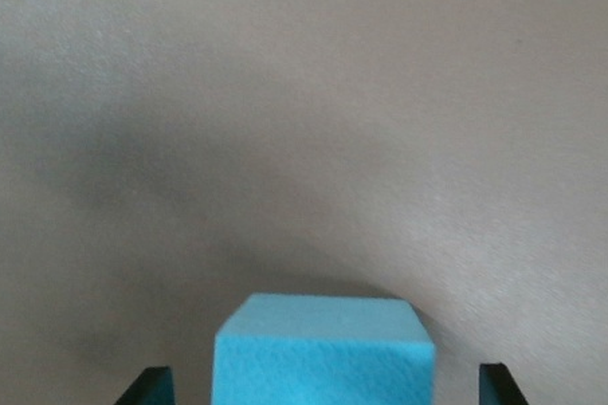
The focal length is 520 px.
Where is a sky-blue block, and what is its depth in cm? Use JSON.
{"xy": [324, 385], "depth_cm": 13.7}
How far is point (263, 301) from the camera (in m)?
0.185
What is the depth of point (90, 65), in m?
0.196
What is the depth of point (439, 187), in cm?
20.2
